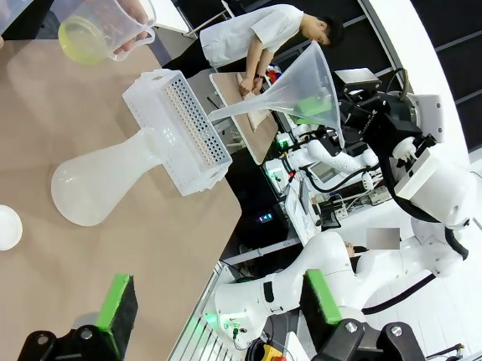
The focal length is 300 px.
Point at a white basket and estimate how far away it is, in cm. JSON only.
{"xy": [160, 100], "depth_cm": 60.3}
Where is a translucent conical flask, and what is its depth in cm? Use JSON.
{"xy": [91, 182], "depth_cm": 45.7}
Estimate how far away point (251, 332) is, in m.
0.827
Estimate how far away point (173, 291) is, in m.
0.529
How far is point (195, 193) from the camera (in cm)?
73.3
